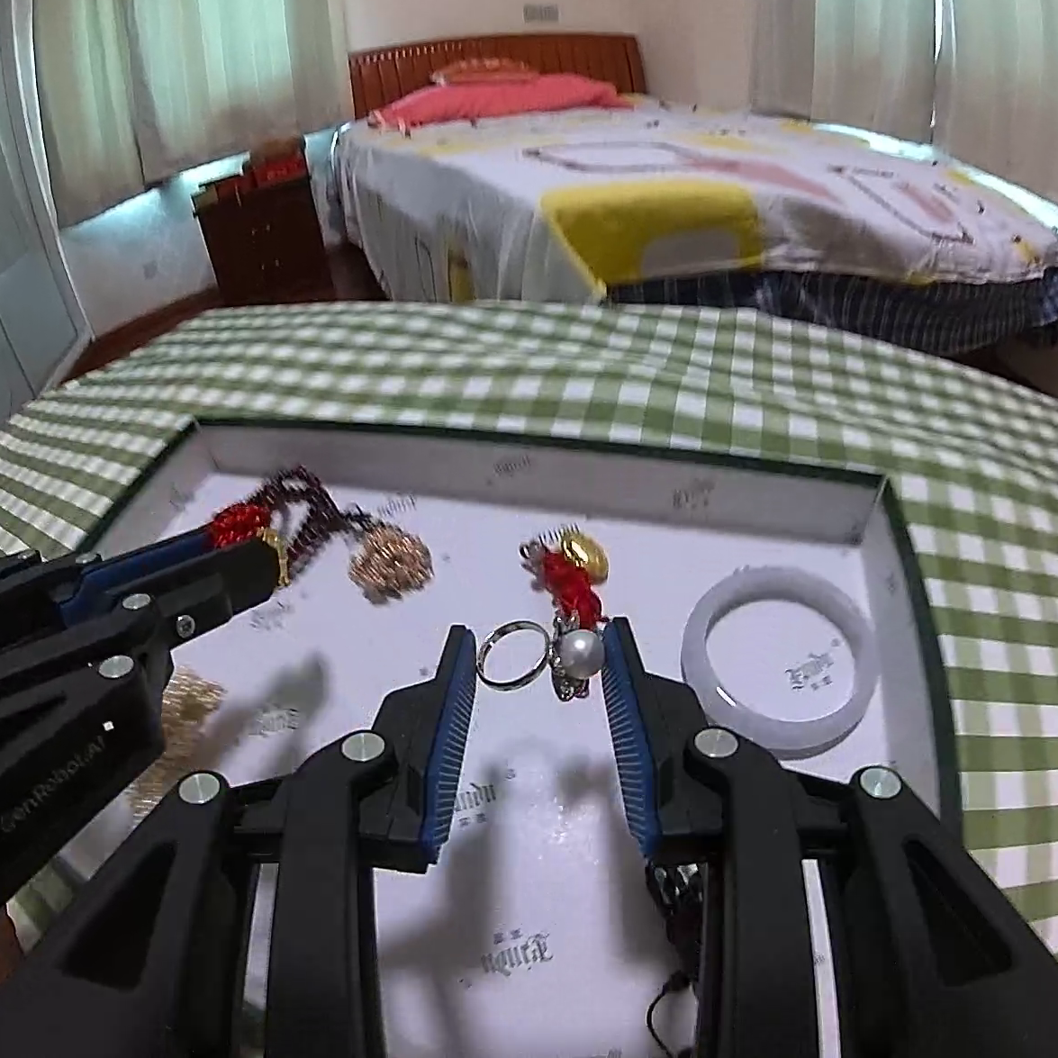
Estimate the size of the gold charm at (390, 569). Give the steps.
Physical size: about 2.9 cm
Opposite edges: (373, 599), (411, 534)
Size in the image = sqrt((411 - 373)^2 + (599 - 534)^2) = 75 px
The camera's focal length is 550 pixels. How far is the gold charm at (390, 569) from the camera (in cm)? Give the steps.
Depth = focal length * physical size / size in the image = 550 * 2.9 / 75 = 21.3 cm
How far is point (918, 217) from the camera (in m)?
0.591
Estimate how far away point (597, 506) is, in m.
0.221
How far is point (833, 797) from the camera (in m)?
0.063
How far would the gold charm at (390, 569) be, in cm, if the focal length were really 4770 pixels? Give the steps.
Depth = focal length * physical size / size in the image = 4770 * 2.9 / 75 = 184.4 cm
